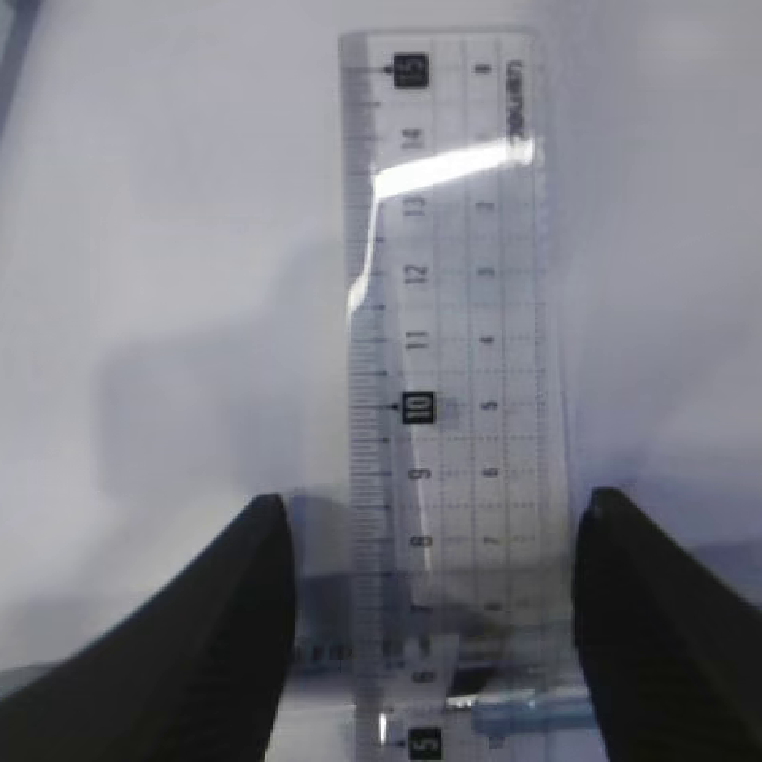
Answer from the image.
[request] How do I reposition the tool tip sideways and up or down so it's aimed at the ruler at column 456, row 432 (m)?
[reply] Right: 0.004 m, then up: 0.012 m
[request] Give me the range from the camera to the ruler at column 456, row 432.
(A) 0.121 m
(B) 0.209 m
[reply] (A)
